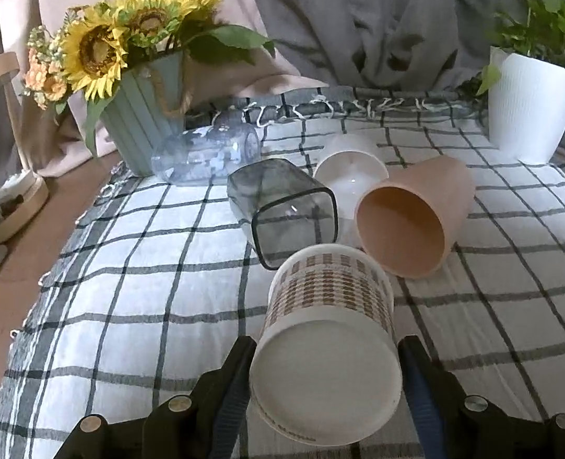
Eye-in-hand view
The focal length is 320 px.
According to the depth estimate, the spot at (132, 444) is 6.3 cm from the camera.
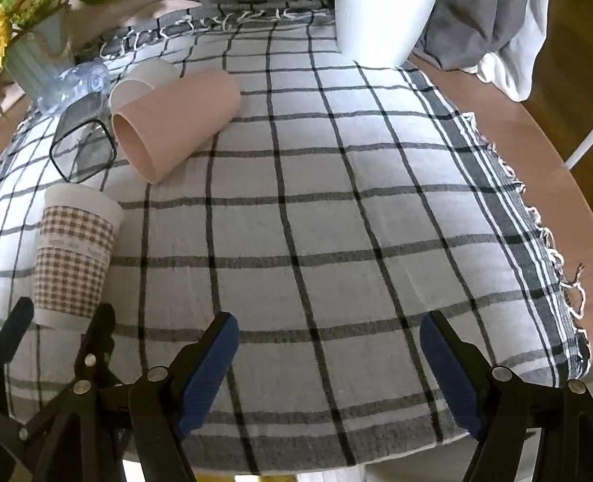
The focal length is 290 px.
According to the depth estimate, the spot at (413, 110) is 28.6 cm from the camera.
